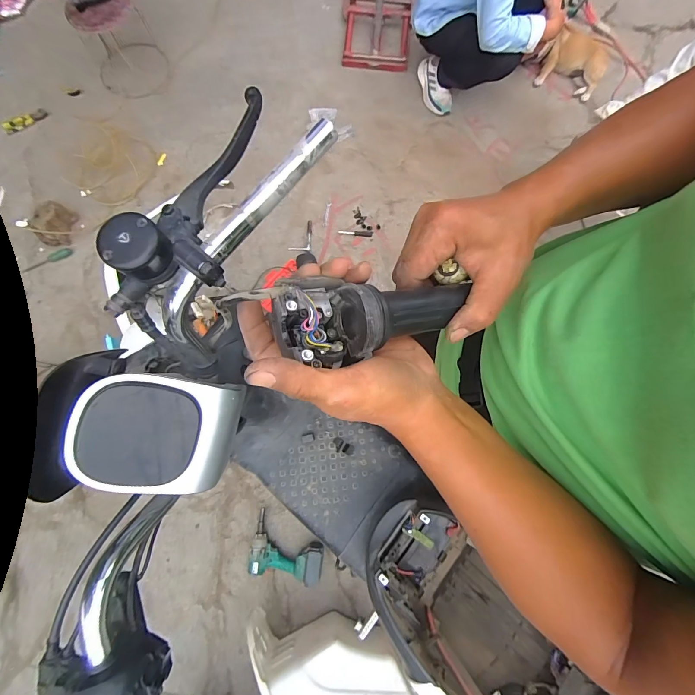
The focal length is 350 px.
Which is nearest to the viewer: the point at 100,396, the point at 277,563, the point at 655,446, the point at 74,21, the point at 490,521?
the point at 655,446

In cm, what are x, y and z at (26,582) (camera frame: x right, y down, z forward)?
(-101.5, 74.3, 109.5)

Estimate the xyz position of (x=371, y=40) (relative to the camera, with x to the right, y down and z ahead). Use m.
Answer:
(0.109, -1.420, 1.599)

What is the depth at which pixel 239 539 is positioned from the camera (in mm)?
1204

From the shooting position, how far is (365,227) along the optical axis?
145.3cm

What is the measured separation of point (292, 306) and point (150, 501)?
281 millimetres

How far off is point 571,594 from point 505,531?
0.182 feet

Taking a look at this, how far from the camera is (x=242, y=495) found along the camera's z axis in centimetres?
123.3

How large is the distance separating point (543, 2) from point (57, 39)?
206.6cm

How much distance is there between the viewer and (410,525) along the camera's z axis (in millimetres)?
874

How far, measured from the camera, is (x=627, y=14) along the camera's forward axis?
163.2cm

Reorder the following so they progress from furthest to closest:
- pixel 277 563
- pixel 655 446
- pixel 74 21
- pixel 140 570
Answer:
pixel 74 21
pixel 277 563
pixel 140 570
pixel 655 446

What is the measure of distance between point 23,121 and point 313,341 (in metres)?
2.070

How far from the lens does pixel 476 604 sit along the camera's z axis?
0.808m

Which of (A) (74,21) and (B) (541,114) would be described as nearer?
(A) (74,21)

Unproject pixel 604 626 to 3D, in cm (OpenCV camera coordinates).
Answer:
(16.7, 18.1, 22.4)

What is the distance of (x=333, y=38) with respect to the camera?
1669 mm

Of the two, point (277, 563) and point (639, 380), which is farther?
point (277, 563)

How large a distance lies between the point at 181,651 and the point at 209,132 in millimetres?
1993

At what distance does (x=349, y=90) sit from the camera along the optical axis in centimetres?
157.8

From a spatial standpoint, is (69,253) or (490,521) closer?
(490,521)

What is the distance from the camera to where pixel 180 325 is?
321mm

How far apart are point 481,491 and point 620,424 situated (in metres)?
0.100
